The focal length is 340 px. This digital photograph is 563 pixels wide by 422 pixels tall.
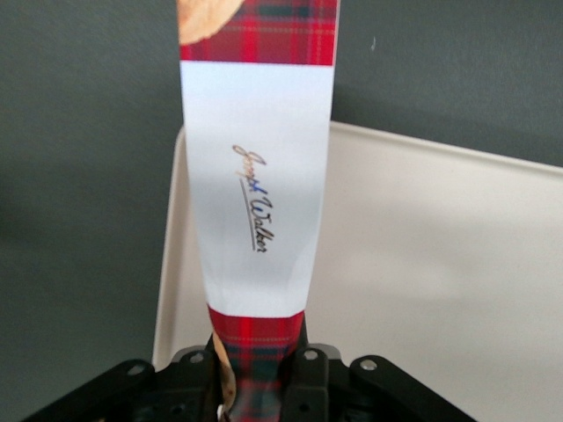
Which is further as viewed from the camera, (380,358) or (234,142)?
(380,358)

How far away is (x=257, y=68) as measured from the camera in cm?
7.9

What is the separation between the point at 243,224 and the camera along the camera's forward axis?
0.321ft

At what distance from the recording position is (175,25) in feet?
0.712

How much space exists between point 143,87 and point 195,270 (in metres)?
0.132

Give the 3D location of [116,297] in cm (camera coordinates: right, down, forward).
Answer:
(-12.8, 6.3, 26.0)

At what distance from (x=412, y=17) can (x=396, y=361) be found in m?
0.250

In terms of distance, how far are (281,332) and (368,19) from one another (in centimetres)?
20.0

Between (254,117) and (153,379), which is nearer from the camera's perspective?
(254,117)

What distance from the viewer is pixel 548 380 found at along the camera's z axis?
27.5 cm

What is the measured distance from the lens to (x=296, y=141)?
88mm

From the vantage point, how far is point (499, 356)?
0.888ft

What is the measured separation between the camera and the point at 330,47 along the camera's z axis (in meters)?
0.077

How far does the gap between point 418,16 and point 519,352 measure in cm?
26.2

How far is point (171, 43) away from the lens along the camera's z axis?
0.219 meters

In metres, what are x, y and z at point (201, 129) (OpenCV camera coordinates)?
(-0.020, -0.021, 0.085)

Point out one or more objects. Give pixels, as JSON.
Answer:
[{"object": "pale tray", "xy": [431, 273]}]

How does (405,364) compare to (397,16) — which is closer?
(397,16)
